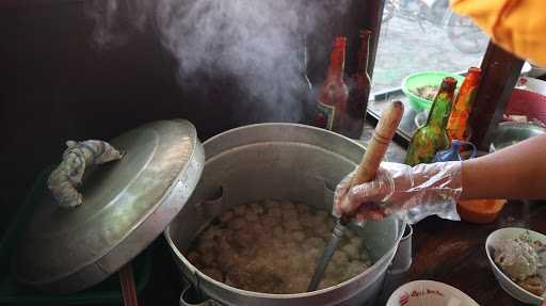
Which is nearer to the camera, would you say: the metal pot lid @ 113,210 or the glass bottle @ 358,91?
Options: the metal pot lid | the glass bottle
the metal pot lid

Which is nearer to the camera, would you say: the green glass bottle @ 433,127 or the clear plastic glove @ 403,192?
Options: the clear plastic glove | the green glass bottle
the clear plastic glove

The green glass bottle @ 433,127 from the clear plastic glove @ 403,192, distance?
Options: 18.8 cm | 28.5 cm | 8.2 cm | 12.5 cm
28.5 cm

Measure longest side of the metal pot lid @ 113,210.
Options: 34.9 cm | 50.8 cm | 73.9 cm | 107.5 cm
34.9 cm

